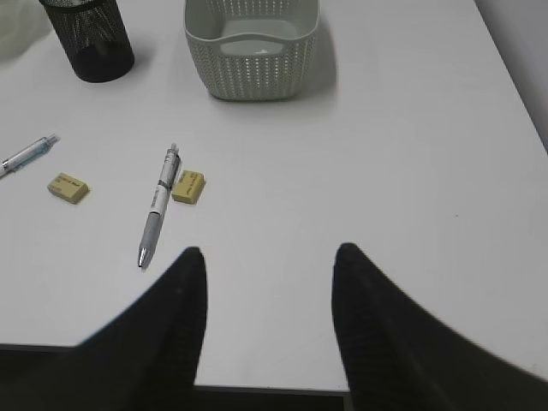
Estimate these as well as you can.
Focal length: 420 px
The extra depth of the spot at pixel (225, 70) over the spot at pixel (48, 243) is 7 cm.
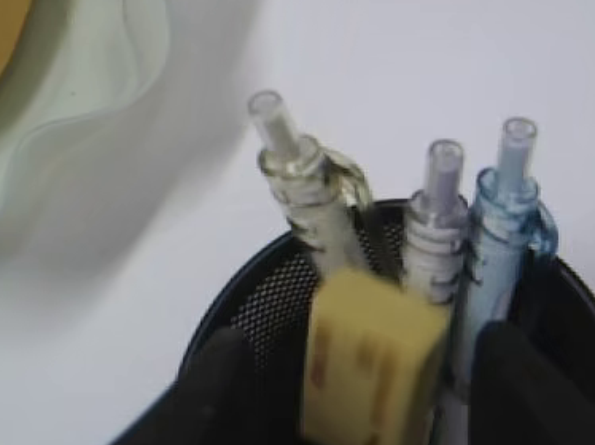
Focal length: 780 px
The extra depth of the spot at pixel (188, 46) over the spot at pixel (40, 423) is 4 cm.
